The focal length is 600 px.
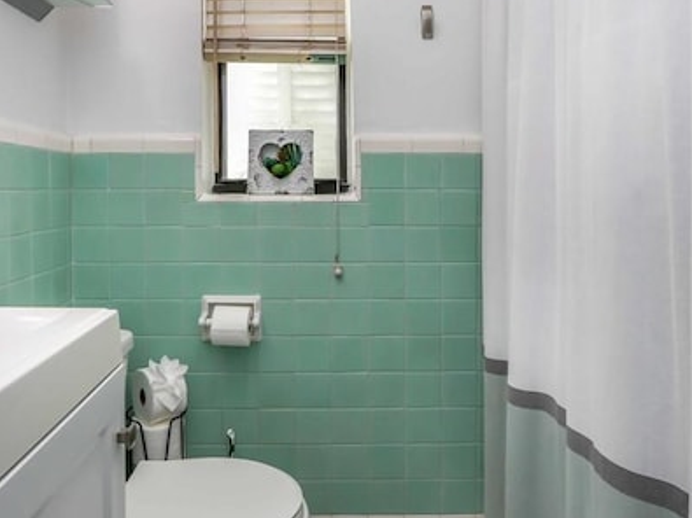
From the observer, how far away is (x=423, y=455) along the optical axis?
6.40 ft

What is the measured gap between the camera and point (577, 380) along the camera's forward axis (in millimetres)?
1191

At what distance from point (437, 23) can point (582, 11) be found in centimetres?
77

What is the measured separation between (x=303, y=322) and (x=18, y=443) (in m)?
1.33

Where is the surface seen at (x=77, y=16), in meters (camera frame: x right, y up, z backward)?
(-0.82, 0.74, -1.73)

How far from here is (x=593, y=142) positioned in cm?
114

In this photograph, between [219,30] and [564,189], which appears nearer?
[564,189]

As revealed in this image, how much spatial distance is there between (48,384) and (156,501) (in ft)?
2.70

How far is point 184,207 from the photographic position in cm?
181

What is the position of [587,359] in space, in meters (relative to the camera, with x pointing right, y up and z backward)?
(0.43, -0.18, -1.16)

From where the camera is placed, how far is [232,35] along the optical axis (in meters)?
1.83

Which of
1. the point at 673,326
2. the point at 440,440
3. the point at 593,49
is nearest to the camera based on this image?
the point at 673,326

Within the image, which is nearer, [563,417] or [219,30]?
[563,417]

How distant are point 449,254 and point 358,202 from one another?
1.07 ft

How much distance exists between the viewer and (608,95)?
3.58 ft

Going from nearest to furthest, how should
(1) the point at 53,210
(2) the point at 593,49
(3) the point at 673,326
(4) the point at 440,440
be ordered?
(3) the point at 673,326, (2) the point at 593,49, (1) the point at 53,210, (4) the point at 440,440

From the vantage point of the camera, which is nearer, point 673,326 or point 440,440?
point 673,326

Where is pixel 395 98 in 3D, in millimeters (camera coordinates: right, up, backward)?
(144, 493, -1882)

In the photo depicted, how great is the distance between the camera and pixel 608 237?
1079 mm

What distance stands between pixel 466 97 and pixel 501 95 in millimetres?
219

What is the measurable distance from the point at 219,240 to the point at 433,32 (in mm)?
911

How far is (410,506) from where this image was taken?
195cm

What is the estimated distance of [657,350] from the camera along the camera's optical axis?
984 millimetres
